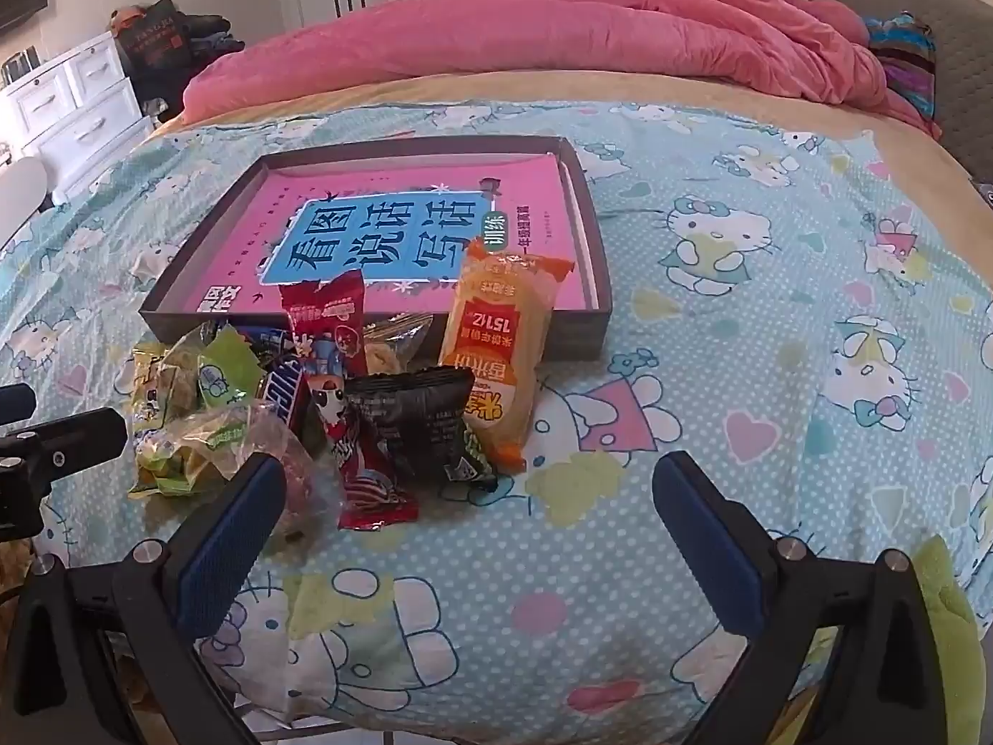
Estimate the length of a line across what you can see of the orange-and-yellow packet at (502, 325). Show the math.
Physical size: about 8.7 cm
Edges: (475, 437), (520, 253)
Size in the image = sqrt((520 - 475)^2 + (437 - 253)^2) = 189 px
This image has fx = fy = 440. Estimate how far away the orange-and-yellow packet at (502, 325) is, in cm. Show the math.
Depth = focal length * physical size / size in the image = 440 * 8.7 / 189 = 20.3 cm
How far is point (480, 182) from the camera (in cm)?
36.8
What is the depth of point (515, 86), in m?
0.552
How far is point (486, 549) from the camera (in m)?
0.171
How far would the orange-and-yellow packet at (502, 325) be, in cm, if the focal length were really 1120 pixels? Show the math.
Depth = focal length * physical size / size in the image = 1120 * 8.7 / 189 = 51.6 cm
